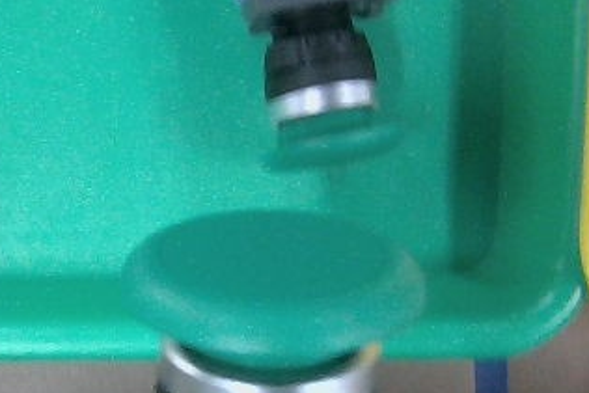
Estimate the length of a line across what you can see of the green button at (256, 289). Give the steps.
Physical size ≈ 4.1 cm
Endpoints: (123, 289), (425, 289)
Size in pixels = 425 − 123 = 302 px
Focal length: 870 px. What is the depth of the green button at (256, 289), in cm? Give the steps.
Distance = focal length × physical size / size in pixels = 870 × 4.1 / 302 = 11.8 cm
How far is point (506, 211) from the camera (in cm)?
25.0
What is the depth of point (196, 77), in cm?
24.9
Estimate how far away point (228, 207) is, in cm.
25.5
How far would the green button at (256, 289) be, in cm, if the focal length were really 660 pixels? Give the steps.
Distance = focal length × physical size / size in pixels = 660 × 4.1 / 302 = 9.0 cm
